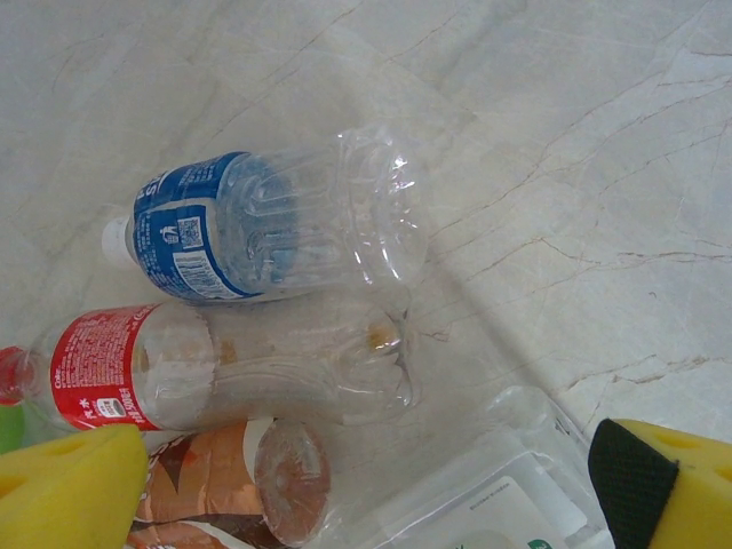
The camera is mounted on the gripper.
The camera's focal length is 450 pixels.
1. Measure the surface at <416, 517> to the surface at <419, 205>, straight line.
13.1 centimeters
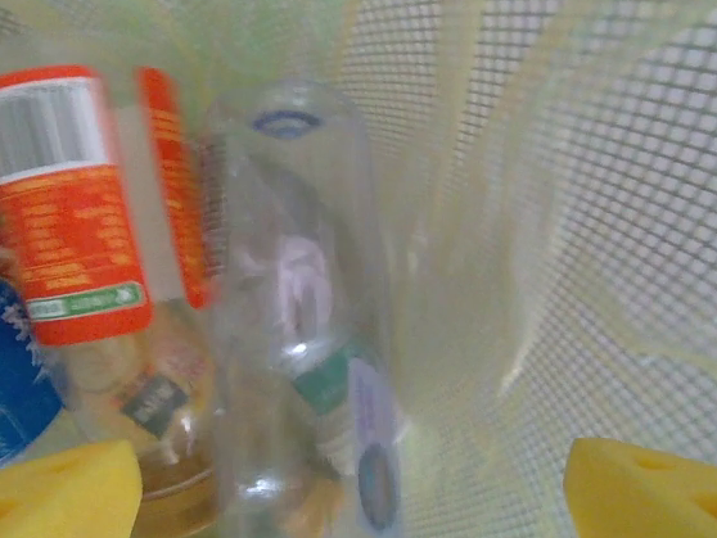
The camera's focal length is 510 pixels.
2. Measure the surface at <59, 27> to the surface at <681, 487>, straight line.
17.9 centimeters
